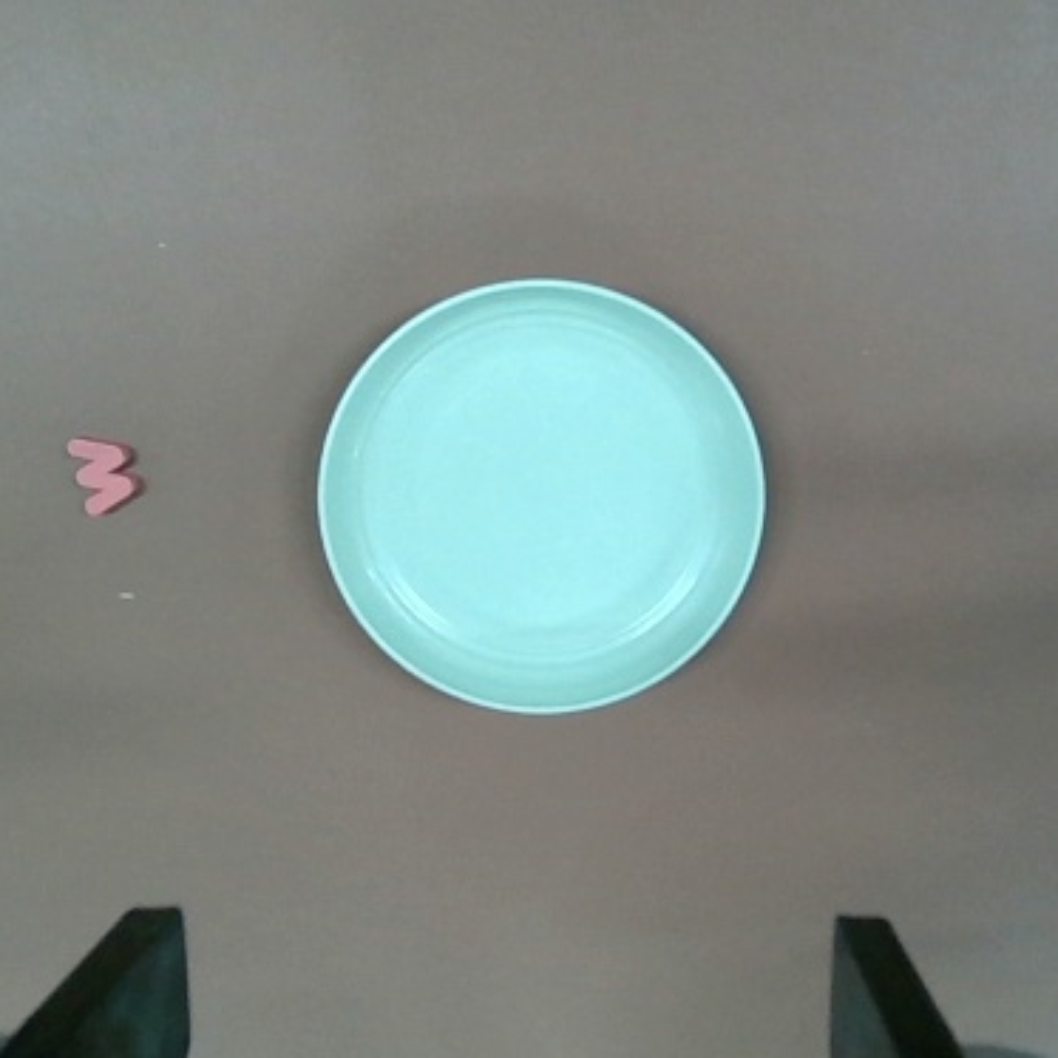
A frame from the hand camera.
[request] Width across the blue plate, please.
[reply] 199 mm
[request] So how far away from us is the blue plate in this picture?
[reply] 510 mm
